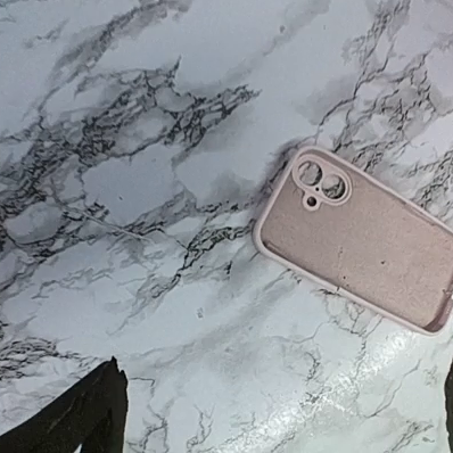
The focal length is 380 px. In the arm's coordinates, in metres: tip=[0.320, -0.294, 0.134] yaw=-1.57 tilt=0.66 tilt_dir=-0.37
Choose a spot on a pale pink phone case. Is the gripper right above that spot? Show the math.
Pale pink phone case: at (336, 225)
Where the gripper would land: (226, 316)
Offset right in the picture ~ 0.070 m
Offset up in the picture ~ 0.055 m
Picture right, in the arm's axes = (cos(yaw), sin(yaw)) = (cos(-1.57), sin(-1.57)) = (0.001, -1.000)
Picture up, in the arm's axes = (-sin(yaw), cos(yaw)) = (1.000, 0.001)
Move = offset right * picture right + offset up * picture up = 0.070 * (0.001, -1.000) + 0.055 * (1.000, 0.001) = (0.055, -0.070) m
Target = tip + move = (0.320, -0.294) + (0.055, -0.070) = (0.375, -0.364) m
Length of the move = sqrt(0.055**2 + (-0.070)**2) = 0.089 m
Lined up (within 0.02 m)? 0.089 >= 0.02, so no
